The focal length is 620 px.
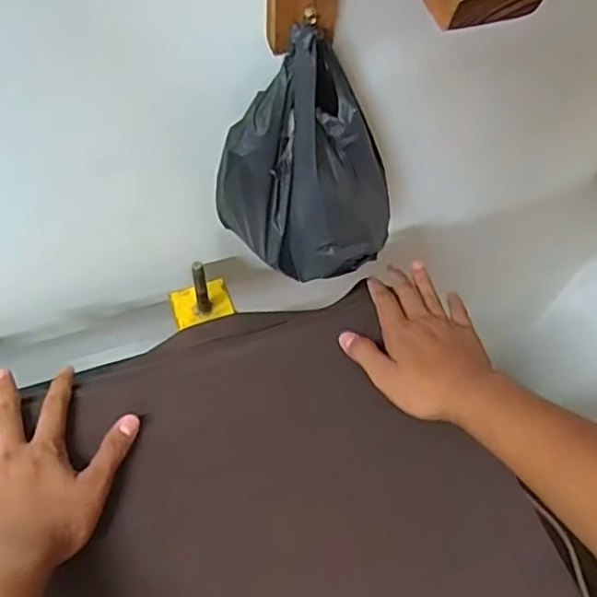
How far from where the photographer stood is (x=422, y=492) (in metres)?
0.54

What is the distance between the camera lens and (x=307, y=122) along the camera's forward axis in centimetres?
47.4

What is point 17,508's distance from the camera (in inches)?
17.89

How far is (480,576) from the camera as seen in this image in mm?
502

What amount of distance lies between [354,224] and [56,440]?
11.91 inches

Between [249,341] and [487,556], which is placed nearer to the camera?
[487,556]

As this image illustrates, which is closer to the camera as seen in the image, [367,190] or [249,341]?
[367,190]

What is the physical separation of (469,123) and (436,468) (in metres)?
0.44

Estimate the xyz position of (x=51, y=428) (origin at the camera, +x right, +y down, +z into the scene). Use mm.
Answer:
(-202, 107, 511)

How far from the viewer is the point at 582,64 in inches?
28.43

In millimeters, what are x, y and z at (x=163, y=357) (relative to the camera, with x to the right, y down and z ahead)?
(-129, 57, 598)

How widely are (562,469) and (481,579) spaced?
0.15m

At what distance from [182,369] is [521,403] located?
302mm

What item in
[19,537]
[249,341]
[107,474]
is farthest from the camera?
[249,341]

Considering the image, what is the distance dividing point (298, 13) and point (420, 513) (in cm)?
41.2

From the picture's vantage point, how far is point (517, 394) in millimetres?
463

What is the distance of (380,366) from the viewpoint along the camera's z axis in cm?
55.2

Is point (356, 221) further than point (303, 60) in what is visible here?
Yes

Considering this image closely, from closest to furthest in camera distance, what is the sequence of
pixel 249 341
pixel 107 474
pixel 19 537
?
pixel 19 537
pixel 107 474
pixel 249 341

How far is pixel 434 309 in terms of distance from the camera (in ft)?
1.96

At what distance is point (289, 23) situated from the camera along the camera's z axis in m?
0.45

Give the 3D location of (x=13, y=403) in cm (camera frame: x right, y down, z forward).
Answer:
(-24.3, 8.9, 53.1)

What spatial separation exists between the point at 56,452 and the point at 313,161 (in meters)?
0.31
